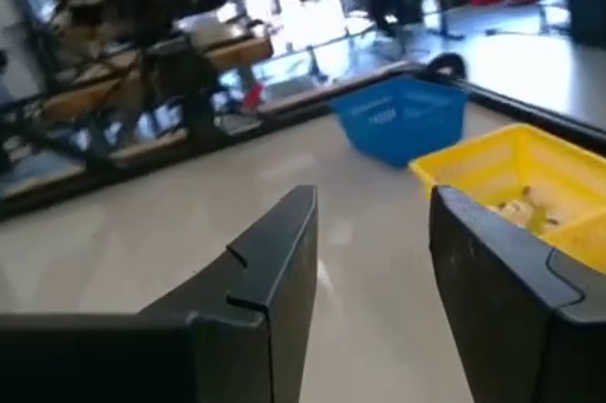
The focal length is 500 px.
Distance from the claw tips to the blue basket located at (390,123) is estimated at 41 centimetres.
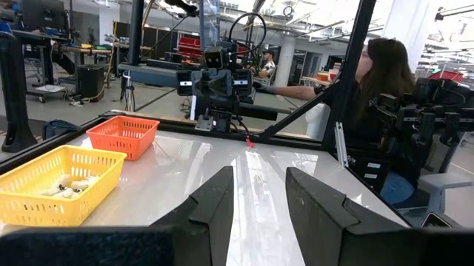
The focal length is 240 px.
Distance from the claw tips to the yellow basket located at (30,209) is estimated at 32 centimetres.
